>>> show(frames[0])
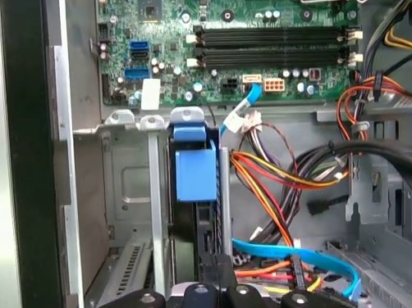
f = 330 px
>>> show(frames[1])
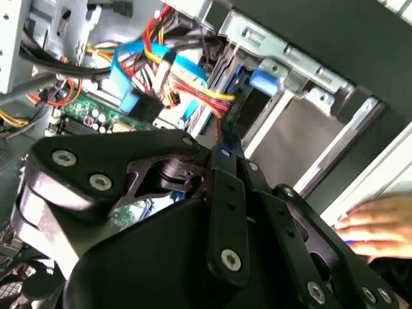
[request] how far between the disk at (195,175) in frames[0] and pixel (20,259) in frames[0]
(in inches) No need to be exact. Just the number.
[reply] 4
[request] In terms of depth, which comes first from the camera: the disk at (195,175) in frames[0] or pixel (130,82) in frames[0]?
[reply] disk at (195,175) in frames[0]
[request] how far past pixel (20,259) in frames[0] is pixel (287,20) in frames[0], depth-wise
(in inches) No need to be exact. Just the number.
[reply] 6
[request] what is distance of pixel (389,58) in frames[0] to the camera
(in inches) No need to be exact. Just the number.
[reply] 13
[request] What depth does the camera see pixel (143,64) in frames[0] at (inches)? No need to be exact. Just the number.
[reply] 12
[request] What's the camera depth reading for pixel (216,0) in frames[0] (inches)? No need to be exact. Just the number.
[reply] 12
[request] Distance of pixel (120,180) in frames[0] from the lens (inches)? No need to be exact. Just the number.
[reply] 13
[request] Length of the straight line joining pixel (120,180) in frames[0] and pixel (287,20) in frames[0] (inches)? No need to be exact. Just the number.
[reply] 9
